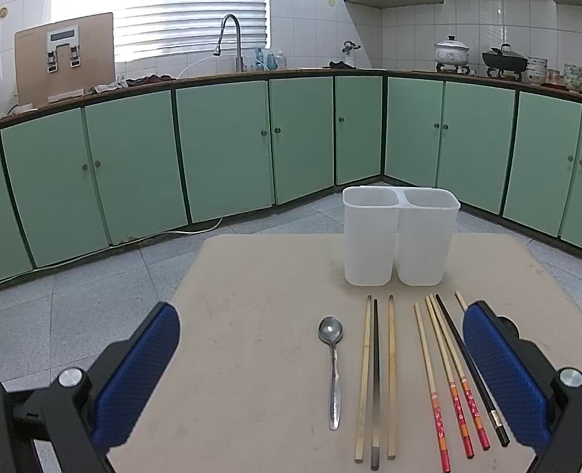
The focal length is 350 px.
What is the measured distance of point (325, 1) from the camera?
2173 millimetres

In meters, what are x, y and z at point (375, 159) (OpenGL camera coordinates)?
(0.576, 0.524, -2.280)

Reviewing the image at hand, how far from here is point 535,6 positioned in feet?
4.505

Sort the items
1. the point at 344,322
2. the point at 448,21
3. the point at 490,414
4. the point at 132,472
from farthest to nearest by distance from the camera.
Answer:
the point at 448,21 → the point at 344,322 → the point at 490,414 → the point at 132,472

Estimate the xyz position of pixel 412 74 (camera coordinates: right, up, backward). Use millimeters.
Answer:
(733, 986, -1855)

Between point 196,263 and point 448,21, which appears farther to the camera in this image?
point 448,21

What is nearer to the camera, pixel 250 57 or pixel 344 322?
pixel 344 322

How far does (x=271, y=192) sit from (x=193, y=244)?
0.529 m

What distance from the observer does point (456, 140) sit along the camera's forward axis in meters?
1.742

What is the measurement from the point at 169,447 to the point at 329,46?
2.680m

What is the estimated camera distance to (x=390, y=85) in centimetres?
203.7

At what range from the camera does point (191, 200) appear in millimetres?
1698

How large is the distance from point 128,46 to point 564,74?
2.389m

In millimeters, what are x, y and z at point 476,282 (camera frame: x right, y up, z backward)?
(266, -71, -447)

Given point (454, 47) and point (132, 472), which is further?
point (454, 47)

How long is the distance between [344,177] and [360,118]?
393 mm

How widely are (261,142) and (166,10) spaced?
1.075m

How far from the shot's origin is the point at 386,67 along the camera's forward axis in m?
2.645

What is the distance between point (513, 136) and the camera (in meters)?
1.425

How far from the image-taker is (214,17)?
1.852 m

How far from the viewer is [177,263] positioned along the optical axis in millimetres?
1512

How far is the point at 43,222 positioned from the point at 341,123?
1.750 m

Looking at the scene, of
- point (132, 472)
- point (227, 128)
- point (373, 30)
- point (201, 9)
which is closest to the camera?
point (132, 472)
